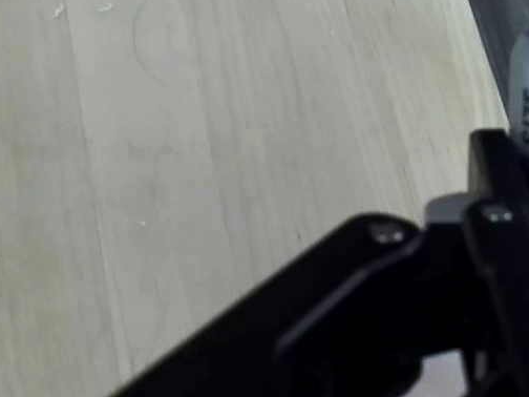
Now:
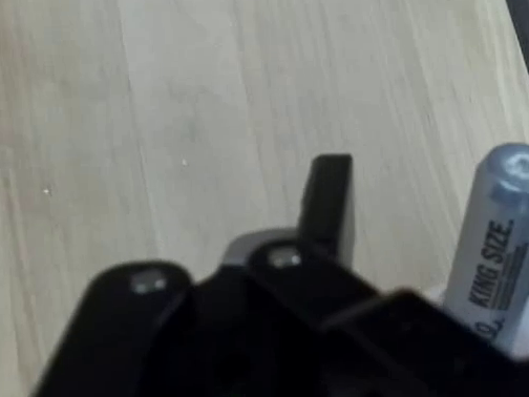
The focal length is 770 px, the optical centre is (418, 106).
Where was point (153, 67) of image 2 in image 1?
[111, 124]
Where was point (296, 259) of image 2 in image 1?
on the gripper
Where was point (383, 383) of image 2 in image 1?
on the gripper
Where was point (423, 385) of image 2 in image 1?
on the gripper
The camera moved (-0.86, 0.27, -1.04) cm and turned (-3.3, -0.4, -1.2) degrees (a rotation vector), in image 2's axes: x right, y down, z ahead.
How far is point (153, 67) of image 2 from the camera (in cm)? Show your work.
Match in image 1: (111, 124)
Lens distortion: small
Corrected for the turn = (111, 124) rotated by (3.3, 0.4, 1.2) degrees = (117, 73)
Parallax in x = 117 - 153 = -36 px
Pixels from centre = 117 - 418 = -301 px
Depth = (focal length * move right - pixels from centre * move ahead) / parallax = (770 * (-0.86) - (-301) * (-1.04)) / (-36) = (-662.2 - 313.04) / (-36) = -975.24 / (-36) = 27.1 cm
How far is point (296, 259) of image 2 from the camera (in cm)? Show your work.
Match in image 1: it moves with the camera, so can't triangulate
Depth by eye ~ 11.4 cm
